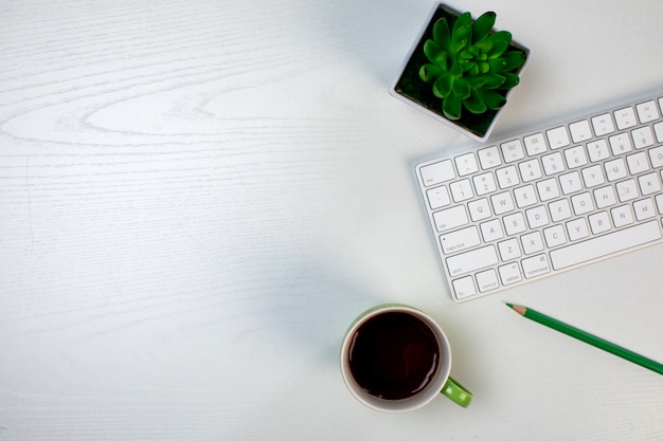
> Quick one: depth of the coffee cup at (398, 360)?
64.6 cm.
> How far back from the lens is the green pencil at (587, 337)?
Approximately 64.9 cm.
> From this vantage point, how far off is the keyboard key at (471, 260)?
64.5 cm from the camera.
> Find the distance between point (638, 367) and the camera.
Close to 66.7 cm.
